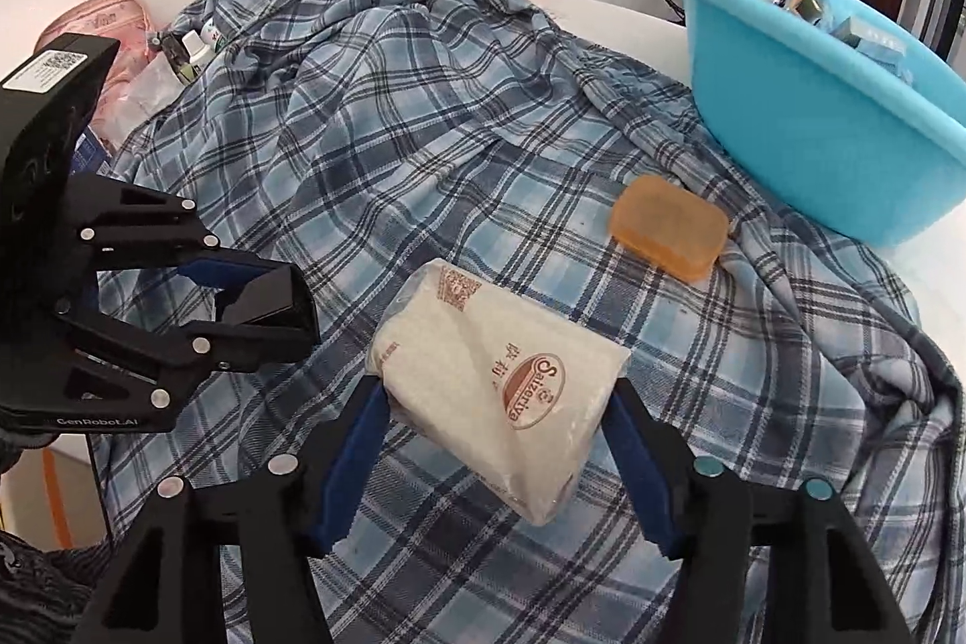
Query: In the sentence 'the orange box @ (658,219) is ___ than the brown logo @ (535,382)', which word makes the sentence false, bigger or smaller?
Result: smaller
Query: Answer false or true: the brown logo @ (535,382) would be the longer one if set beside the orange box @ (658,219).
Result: false
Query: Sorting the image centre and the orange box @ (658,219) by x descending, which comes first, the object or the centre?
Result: the object
